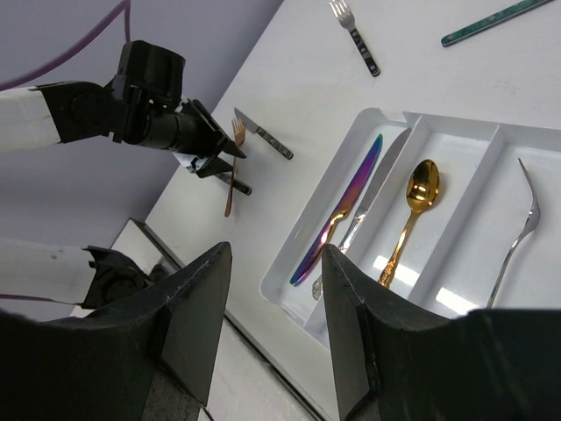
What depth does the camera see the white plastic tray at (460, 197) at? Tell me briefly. Roughly 31.2 centimetres from the viewpoint.
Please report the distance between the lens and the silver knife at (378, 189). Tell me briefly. Estimated at 40.2 centimetres.
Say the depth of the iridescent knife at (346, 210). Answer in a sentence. It's roughly 41.5 centimetres from the lens.
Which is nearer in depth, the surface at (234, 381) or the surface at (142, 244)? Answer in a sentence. The surface at (234, 381) is nearer the lens.
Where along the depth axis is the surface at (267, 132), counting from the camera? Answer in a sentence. Its depth is about 59.0 centimetres.
